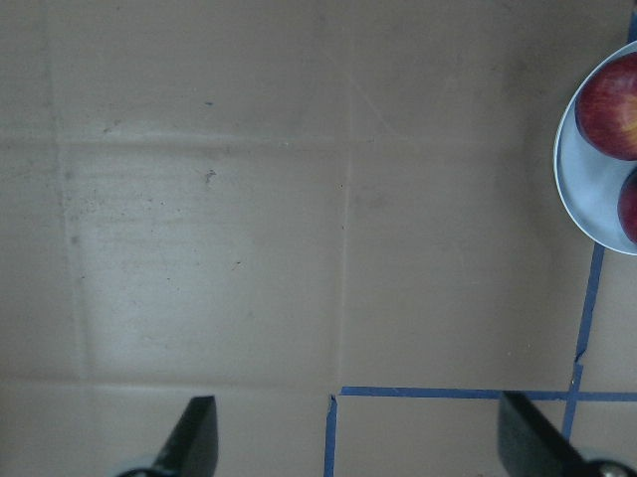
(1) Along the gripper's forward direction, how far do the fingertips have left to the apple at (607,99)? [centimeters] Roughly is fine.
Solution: 18
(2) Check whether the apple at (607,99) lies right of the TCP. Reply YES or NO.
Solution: YES
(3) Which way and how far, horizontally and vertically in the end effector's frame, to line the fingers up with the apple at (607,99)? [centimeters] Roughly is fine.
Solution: right by 19 and up by 14
